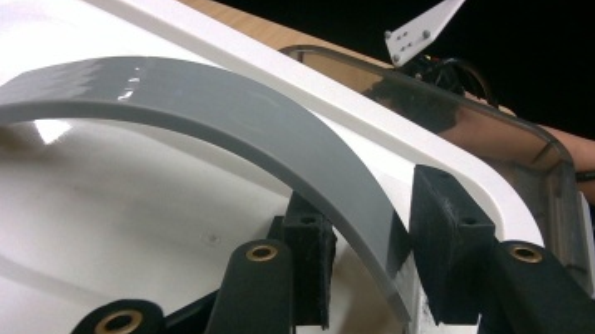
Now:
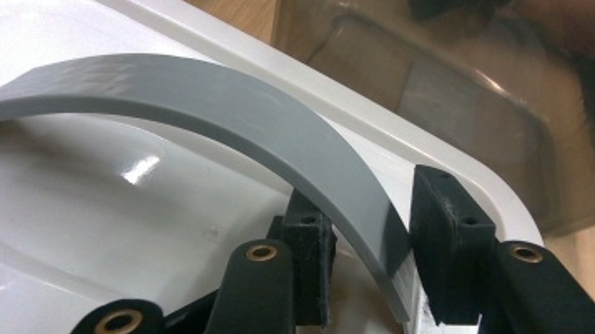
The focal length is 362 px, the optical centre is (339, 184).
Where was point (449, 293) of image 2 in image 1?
on the gripper
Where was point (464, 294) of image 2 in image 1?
on the gripper
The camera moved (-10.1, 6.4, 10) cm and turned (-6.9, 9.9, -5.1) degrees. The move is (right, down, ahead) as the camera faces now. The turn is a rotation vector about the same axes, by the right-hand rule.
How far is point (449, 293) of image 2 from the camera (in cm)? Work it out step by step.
Same point in image 1: it moves with the camera, so can't triangulate
Depth by eye ≈ 8.2 cm
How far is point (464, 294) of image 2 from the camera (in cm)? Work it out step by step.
Same point in image 1: it moves with the camera, so can't triangulate
Depth by eye ≈ 8.2 cm
